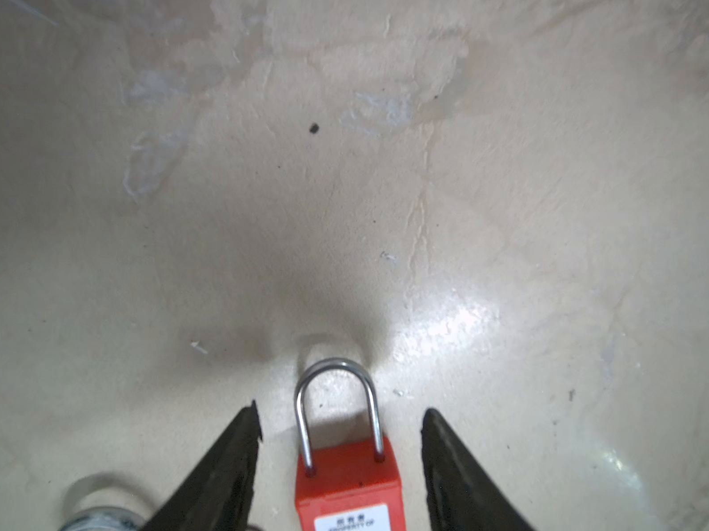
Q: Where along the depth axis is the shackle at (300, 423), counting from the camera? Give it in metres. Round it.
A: 0.12
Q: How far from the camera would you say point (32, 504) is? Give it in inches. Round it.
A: 5
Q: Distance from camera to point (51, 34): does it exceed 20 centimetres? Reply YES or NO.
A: NO
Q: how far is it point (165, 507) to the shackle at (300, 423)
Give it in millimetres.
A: 60
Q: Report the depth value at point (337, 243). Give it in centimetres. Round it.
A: 11
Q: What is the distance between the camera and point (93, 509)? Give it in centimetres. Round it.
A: 11
